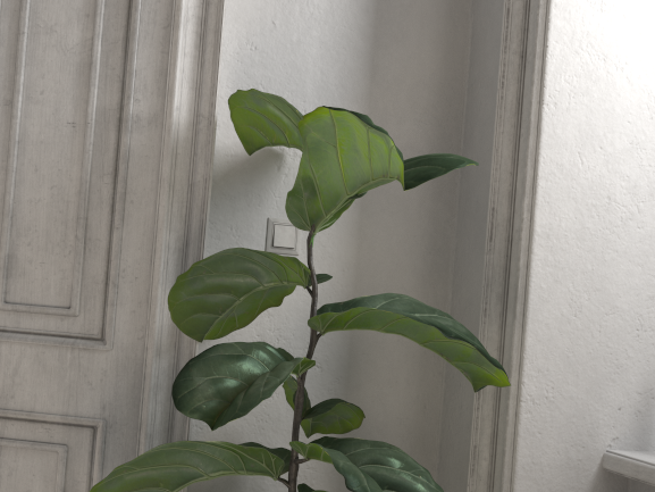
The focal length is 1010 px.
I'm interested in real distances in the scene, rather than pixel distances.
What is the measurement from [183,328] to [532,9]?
100 cm

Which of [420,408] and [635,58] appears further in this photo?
[420,408]

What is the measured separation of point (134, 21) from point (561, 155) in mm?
981

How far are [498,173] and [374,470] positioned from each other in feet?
2.40

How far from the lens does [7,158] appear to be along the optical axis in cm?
229

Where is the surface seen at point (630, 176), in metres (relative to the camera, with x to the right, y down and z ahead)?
(0.64, -0.15, 2.18)

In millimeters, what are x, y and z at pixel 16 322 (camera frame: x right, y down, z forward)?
(-716, 175, 2270)

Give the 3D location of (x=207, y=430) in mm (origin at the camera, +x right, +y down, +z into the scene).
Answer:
(-272, 415, 2249)

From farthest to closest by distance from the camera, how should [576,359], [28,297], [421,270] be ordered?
[421,270], [28,297], [576,359]

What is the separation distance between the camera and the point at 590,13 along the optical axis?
2.16m

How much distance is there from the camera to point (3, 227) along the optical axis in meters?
2.28

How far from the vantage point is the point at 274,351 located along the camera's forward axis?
6.17 feet

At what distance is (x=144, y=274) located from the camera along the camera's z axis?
2.23m

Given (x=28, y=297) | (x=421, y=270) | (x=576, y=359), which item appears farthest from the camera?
(x=421, y=270)

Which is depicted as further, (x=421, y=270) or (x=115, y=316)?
(x=421, y=270)

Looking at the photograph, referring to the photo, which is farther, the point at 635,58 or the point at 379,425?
the point at 379,425

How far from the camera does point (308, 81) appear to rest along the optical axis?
235cm

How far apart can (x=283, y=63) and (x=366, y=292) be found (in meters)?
0.57

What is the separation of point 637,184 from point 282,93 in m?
0.80

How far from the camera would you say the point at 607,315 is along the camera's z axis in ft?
7.06

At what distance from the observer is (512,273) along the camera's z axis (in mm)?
2154

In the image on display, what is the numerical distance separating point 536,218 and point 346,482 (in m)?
0.73

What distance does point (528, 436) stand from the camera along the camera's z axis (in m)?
2.09
